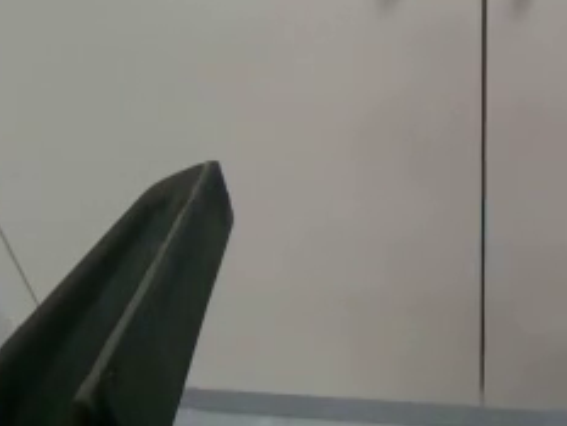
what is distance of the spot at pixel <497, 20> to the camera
0.469 m from the camera.
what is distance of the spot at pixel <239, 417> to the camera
0.879 m from the camera.
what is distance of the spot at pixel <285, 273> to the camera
0.657 m from the camera.
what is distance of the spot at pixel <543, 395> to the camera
0.683 m from the camera.
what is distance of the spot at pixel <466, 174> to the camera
0.550 m from the camera.
